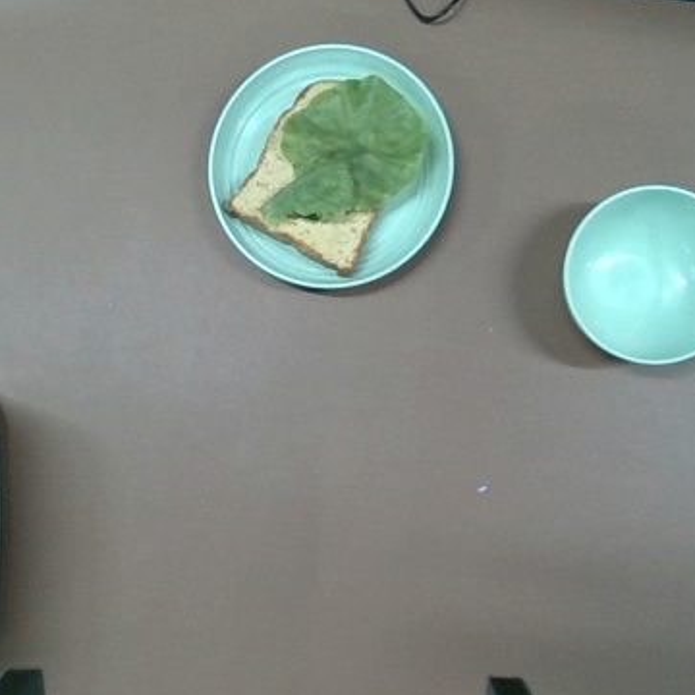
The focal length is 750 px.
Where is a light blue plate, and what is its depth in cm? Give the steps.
Position in the image: (408, 222)
Edge pixels: (209, 166), (452, 166)
Size in the image = 452 - 209 = 243 px
Real size ≈ 20.0 cm
Depth = focal length * real size / size in the image = 750 * 20.0 / 243 = 61.7 cm
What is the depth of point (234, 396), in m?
0.636
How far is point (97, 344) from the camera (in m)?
0.645
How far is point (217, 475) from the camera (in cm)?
63.8
